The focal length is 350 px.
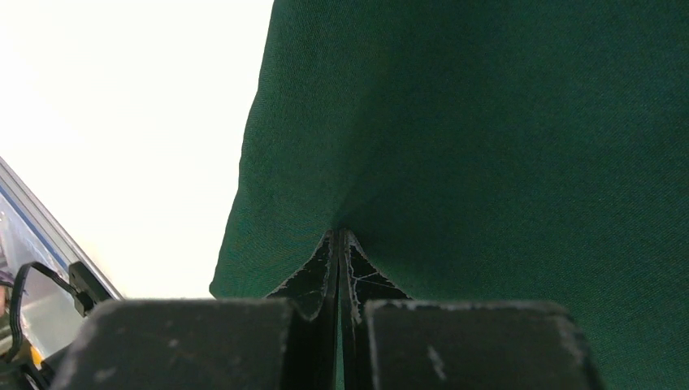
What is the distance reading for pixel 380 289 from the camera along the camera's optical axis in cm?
8.3

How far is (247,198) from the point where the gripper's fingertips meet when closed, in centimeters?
4.5

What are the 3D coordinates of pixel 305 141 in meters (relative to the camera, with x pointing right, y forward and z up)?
(-0.015, 0.136, 0.021)

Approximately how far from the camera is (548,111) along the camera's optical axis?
0.104 m

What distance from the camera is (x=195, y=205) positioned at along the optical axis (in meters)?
0.210

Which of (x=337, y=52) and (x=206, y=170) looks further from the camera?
(x=206, y=170)

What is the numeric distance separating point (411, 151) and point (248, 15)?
0.278ft

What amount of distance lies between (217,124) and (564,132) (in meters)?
0.147

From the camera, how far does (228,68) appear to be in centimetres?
15.5

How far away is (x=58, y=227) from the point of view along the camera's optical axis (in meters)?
0.366

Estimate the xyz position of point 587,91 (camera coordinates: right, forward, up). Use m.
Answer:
(0.069, 0.098, 0.030)

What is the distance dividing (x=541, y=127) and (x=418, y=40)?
4.6 cm

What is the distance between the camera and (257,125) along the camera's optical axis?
140 mm

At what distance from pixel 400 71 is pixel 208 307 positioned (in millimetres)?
101

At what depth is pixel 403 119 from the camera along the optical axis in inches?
4.76

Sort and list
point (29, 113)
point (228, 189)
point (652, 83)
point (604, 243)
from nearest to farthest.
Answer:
point (652, 83)
point (604, 243)
point (228, 189)
point (29, 113)

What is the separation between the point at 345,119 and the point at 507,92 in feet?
0.175

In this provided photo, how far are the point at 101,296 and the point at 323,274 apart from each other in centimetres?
36.0

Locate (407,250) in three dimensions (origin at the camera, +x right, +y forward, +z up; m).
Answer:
(0.027, 0.145, -0.022)

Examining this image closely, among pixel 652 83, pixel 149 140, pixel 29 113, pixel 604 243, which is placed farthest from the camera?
pixel 29 113

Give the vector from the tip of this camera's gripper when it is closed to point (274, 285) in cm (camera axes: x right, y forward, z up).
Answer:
(-3.3, 2.8, -2.8)

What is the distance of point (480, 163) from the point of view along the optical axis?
0.119 meters

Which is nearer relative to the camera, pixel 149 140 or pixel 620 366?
pixel 620 366

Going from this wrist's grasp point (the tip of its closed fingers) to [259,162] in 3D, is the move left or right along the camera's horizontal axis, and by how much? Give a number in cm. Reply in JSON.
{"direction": "left", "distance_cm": 3.3}

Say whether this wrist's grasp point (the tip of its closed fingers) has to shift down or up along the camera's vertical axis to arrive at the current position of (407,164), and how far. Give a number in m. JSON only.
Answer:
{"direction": "up", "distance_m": 0.028}

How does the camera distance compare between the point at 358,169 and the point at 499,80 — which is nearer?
the point at 499,80

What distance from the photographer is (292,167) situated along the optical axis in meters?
0.143
